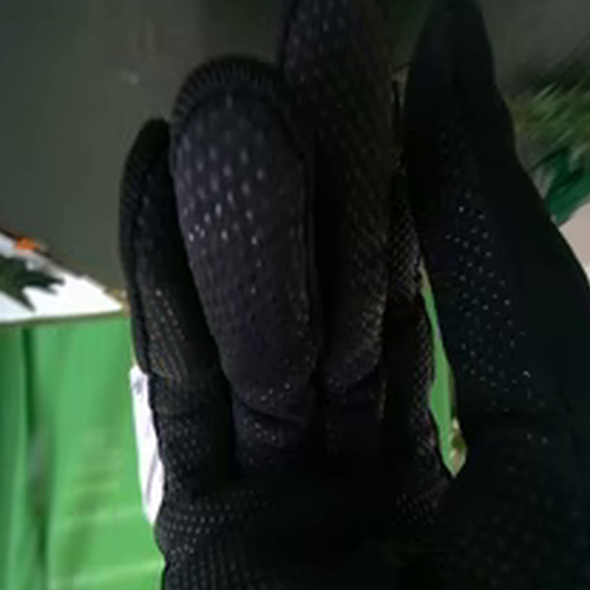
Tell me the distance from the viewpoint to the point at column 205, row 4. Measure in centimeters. 10.0
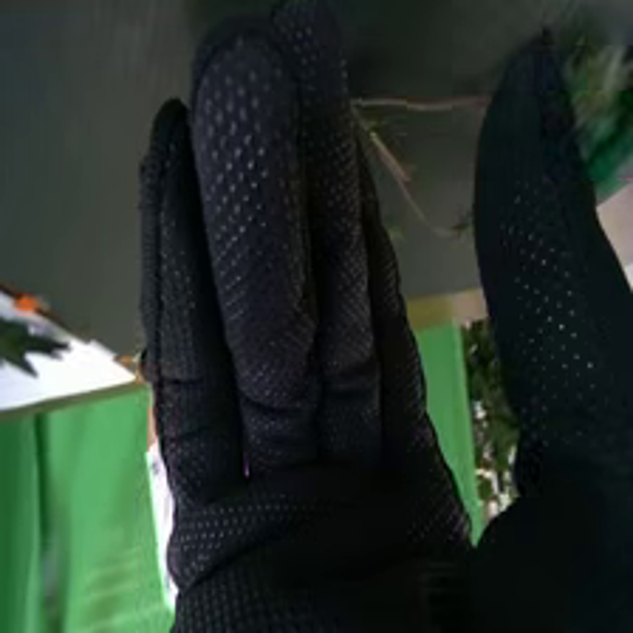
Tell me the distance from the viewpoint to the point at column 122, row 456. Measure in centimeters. 116.2
